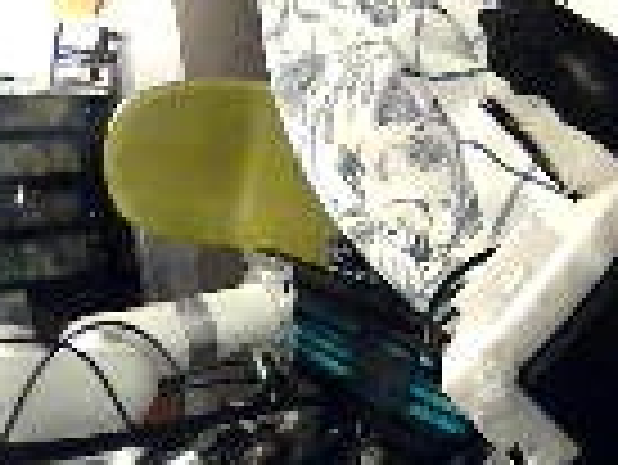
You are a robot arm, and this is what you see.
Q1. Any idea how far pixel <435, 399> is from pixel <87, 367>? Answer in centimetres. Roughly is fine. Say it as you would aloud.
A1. Thirty-eight centimetres

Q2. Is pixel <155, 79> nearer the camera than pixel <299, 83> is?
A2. No

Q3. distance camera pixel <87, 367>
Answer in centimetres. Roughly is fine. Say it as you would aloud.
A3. Twenty-eight centimetres

